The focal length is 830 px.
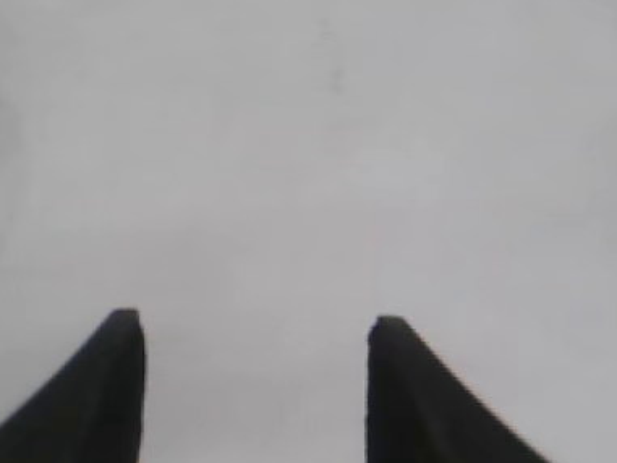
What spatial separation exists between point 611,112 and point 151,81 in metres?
0.243

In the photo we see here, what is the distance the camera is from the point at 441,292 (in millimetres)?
375

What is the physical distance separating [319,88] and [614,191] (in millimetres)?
156

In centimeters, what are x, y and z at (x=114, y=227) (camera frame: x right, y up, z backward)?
(-9.3, 0.2, -39.4)

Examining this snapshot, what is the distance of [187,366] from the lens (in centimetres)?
35.5

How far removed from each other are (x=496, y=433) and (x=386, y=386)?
0.019 m

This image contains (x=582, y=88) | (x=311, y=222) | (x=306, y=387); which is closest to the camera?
(x=306, y=387)

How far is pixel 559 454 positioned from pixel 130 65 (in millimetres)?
290

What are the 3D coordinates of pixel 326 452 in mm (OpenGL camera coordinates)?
(7, -86, -335)

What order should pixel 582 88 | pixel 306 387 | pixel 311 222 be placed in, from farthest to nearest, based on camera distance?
1. pixel 582 88
2. pixel 311 222
3. pixel 306 387

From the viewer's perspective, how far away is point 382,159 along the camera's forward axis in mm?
417

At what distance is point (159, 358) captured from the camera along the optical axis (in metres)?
0.357

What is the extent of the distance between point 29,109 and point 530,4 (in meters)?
0.290

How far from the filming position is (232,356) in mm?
357

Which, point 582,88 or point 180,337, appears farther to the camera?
point 582,88

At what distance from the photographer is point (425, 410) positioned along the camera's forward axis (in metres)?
0.096

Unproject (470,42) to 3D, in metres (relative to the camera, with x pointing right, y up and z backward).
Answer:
(0.091, 0.106, -0.464)

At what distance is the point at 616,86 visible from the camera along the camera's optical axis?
0.445 m

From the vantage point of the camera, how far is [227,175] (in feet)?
1.349

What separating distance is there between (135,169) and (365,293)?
13.3 cm

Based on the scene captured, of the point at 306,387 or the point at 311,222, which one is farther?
the point at 311,222

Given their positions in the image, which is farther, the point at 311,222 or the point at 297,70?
the point at 297,70

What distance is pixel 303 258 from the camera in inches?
15.15
